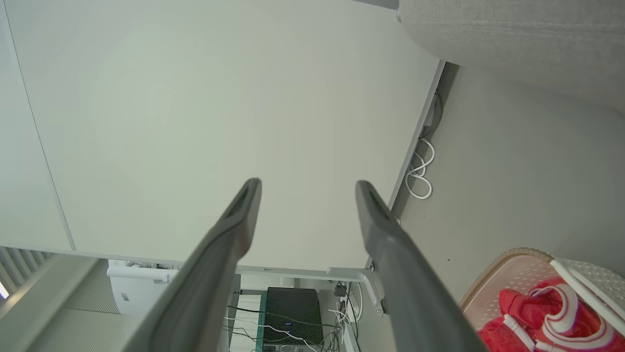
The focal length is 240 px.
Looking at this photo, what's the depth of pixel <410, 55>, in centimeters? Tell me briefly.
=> Pixel <410, 55> has a depth from the camera of 66.5 centimeters.
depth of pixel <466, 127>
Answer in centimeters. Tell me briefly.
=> Pixel <466, 127> sits 65.8 centimeters from the camera.
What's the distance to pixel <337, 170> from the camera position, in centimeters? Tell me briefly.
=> Seen from the camera, pixel <337, 170> lies at a depth of 82.0 centimeters.
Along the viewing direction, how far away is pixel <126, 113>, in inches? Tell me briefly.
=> Measured from the camera, pixel <126, 113> is 26.7 inches away.
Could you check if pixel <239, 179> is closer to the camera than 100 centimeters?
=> Yes.
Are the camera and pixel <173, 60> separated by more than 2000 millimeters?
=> No.
